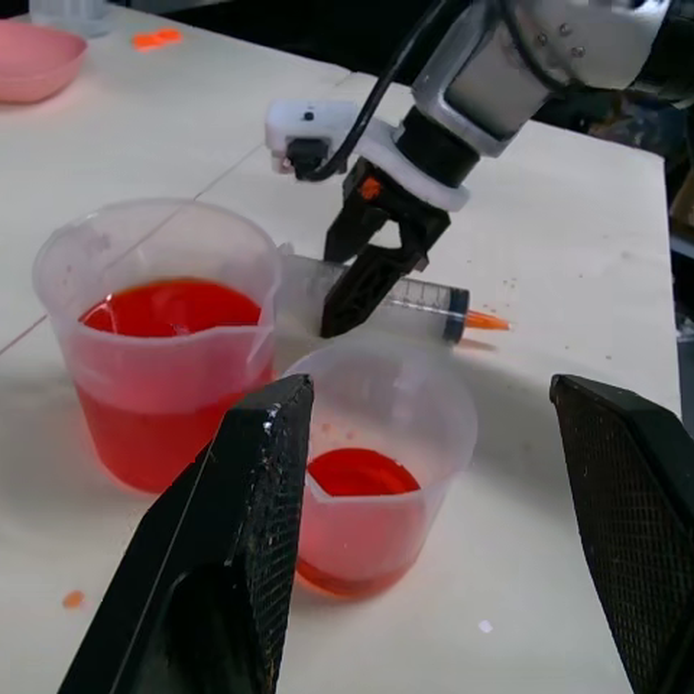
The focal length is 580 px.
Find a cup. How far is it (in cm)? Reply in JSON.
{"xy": [382, 430], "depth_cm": 26.6}
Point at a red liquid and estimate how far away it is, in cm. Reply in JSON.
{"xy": [146, 448], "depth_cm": 24.3}
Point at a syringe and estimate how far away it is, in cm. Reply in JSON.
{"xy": [417, 310], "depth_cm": 35.0}
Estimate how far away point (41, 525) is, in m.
0.253
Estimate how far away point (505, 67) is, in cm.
25.5
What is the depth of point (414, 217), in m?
0.305
